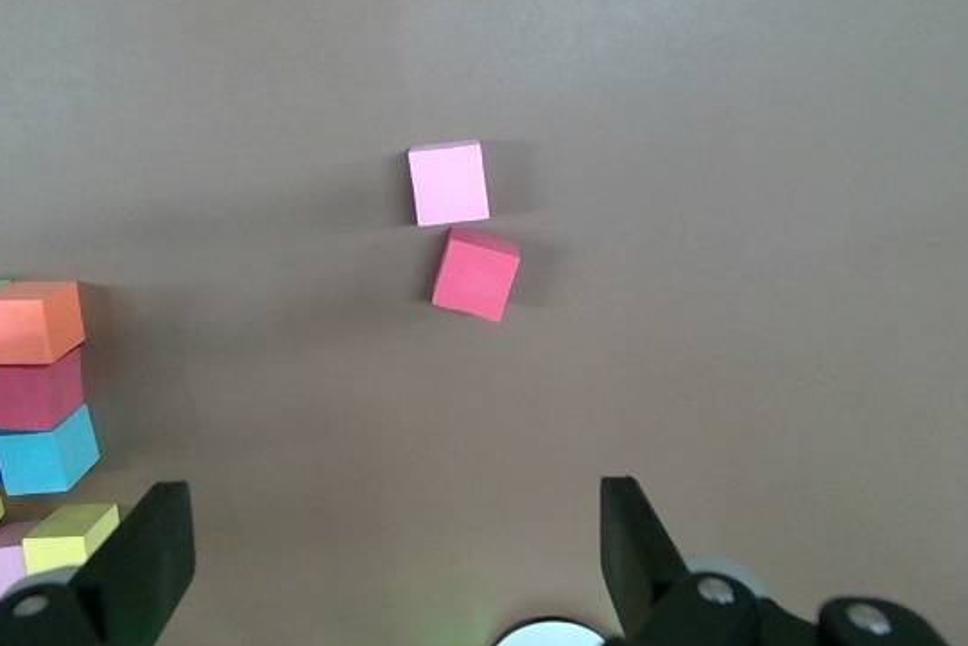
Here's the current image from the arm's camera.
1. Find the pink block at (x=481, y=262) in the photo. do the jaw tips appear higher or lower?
lower
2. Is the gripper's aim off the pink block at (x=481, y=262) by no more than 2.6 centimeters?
nope
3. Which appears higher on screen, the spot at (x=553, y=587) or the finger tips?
the finger tips
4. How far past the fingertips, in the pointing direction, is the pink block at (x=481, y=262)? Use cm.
42
